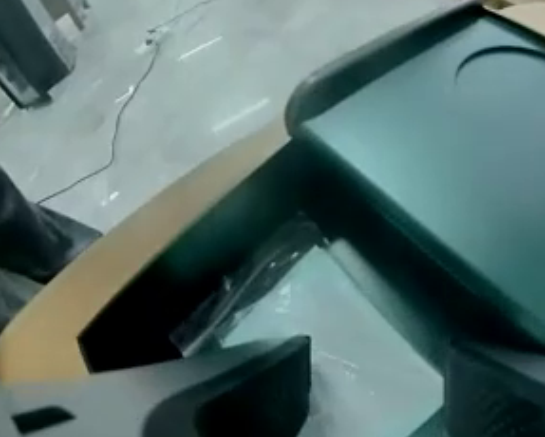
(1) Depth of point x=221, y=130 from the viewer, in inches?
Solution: 37.8 inches
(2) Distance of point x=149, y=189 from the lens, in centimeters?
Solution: 94.8 centimeters
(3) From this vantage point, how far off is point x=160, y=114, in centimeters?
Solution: 110.8 centimeters
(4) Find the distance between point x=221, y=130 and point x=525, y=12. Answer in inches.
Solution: 34.8 inches
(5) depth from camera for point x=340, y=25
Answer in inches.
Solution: 42.3 inches
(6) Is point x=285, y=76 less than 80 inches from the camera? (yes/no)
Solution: yes
